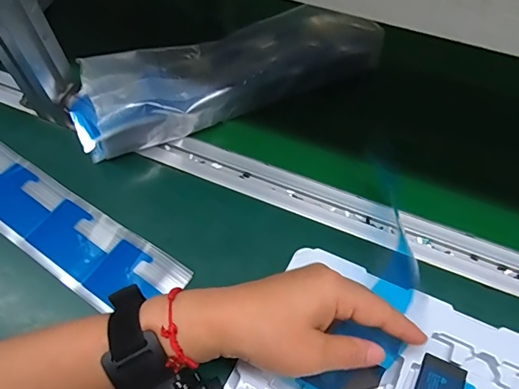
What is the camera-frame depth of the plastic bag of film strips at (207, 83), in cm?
44.8
